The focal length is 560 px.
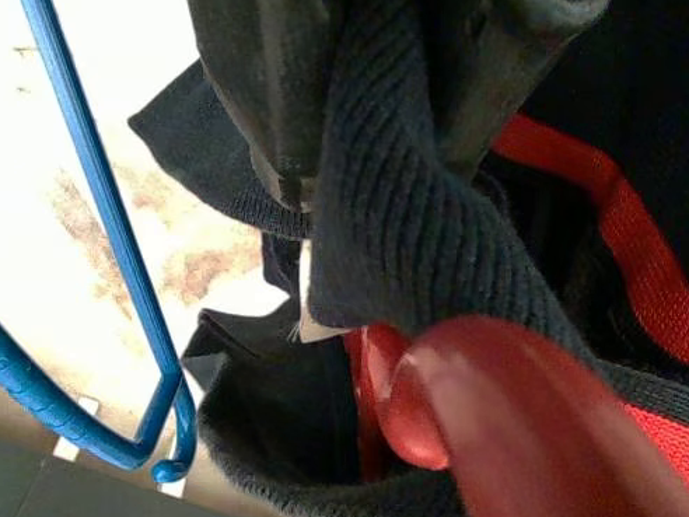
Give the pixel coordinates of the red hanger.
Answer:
[534, 454]

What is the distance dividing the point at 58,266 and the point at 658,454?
97.8 centimetres

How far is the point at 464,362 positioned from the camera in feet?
0.206

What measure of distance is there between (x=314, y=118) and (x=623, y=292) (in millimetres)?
67

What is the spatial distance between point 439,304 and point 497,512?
0.022 meters

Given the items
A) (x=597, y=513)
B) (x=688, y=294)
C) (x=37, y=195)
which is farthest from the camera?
(x=37, y=195)

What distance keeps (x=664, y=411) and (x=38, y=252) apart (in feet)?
3.161

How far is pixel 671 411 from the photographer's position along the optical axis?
87 mm

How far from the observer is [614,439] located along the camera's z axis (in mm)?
54

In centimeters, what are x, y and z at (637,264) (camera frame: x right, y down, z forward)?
(5.1, 0.1, 9.8)

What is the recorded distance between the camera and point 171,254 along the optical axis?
2.921 feet

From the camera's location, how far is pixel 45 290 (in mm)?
908

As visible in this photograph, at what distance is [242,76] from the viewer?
0.061 meters

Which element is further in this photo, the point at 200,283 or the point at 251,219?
the point at 200,283

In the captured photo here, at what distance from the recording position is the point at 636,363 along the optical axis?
0.096 m

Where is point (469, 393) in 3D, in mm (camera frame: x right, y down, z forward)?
(14, 15, 61)

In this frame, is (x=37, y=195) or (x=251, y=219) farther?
(x=37, y=195)

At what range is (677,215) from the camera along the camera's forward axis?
94mm
